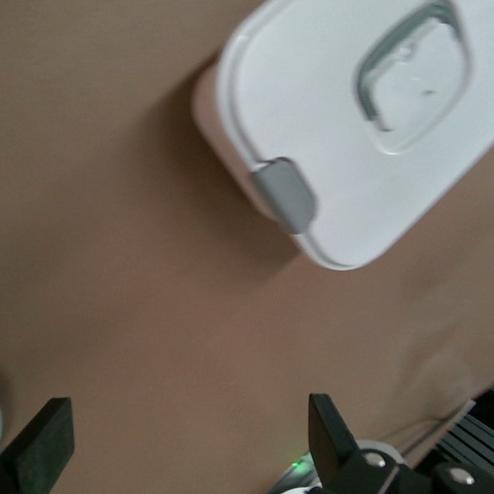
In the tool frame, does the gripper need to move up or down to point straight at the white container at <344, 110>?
It's up in the gripper's frame.
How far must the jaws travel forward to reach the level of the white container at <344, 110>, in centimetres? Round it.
About 17 cm along the axis.
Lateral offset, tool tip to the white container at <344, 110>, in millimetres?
Maybe 112 mm right.
